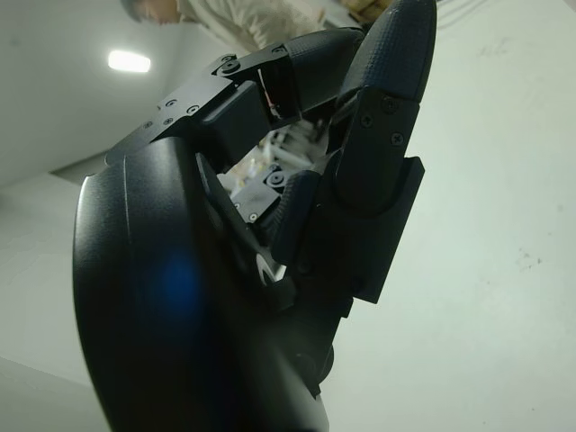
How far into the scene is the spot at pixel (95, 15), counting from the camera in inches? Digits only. 87.4
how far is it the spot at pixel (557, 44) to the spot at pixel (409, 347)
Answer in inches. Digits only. 12.1
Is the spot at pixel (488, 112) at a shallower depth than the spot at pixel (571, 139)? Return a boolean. false
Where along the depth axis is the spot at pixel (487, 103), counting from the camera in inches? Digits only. 11.1
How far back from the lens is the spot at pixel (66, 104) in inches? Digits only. 97.6
